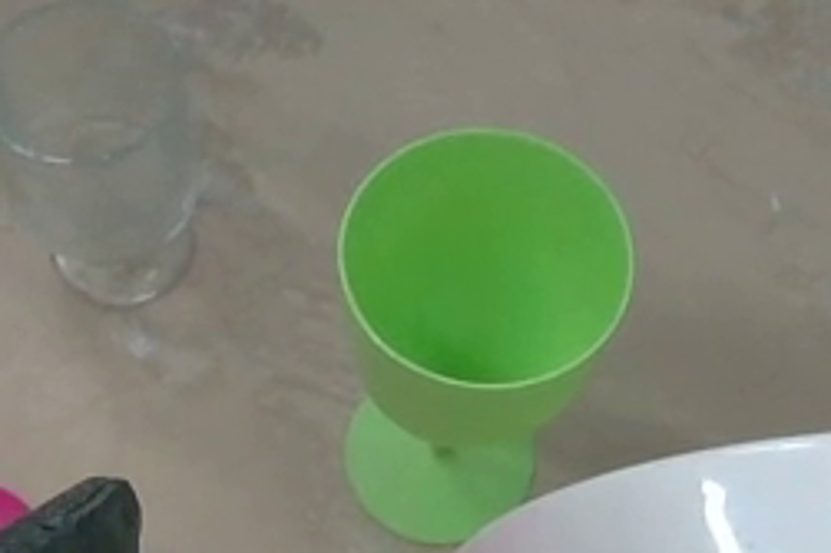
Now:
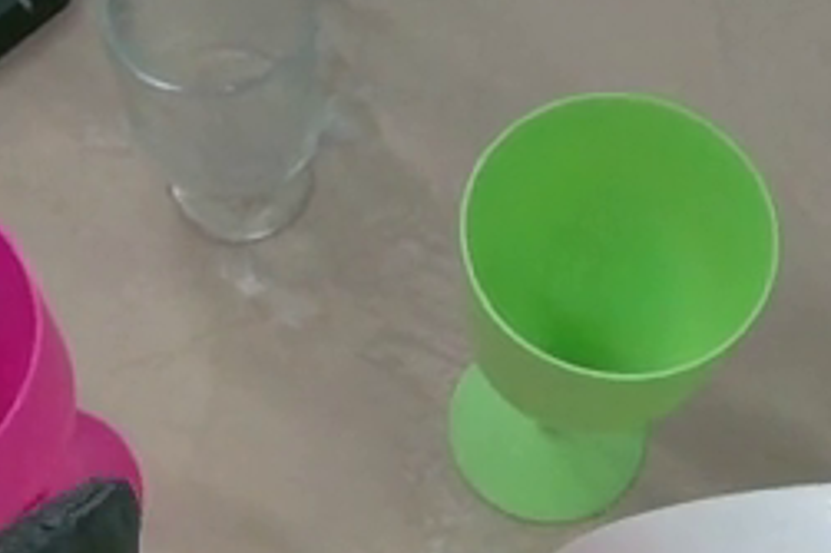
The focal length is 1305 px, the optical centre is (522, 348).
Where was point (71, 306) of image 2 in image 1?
out of view
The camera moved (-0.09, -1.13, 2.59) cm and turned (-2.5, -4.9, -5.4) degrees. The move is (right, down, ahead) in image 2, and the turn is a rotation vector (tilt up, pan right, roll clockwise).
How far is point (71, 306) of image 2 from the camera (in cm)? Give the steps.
Same point in image 1: out of view, so can't triangulate
Depth by eye ≈ 49.0 cm
